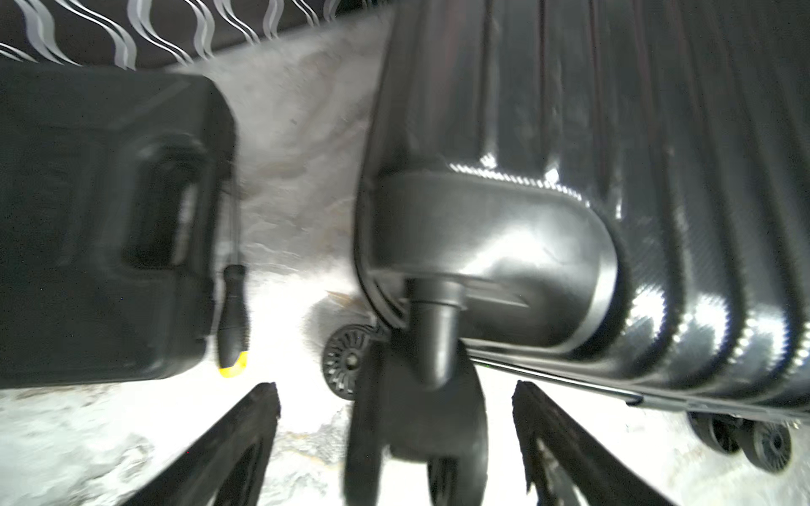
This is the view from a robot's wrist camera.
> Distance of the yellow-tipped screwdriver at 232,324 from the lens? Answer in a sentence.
The yellow-tipped screwdriver at 232,324 is at a depth of 0.237m.
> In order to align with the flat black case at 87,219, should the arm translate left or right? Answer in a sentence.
Aligning the TCP with the flat black case at 87,219 requires a shift to the left.
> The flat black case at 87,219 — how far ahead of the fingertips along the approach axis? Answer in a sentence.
Moving straight along its axis, the tool tip reaches the level of the flat black case at 87,219 after 0.120m.
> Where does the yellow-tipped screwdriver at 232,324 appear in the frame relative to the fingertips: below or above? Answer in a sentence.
In the frame, the yellow-tipped screwdriver at 232,324 is above the fingertips.
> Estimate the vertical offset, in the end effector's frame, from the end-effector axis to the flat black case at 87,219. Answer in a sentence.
The vertical component of the flat black case at 87,219's offset from the gripper axis, in the wrist image, is 0.013m up.
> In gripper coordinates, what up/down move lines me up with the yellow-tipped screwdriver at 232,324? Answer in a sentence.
In the gripper's own frame, the vertical correction needed to align with the yellow-tipped screwdriver at 232,324 is 0.076m down.
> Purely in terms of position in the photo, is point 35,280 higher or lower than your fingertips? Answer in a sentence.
In the photo, point 35,280 appears higher than the fingertips.
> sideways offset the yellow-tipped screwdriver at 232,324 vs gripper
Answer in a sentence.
The left/right displacement of the yellow-tipped screwdriver at 232,324 relative to the tool tip is 0.141m to the left.
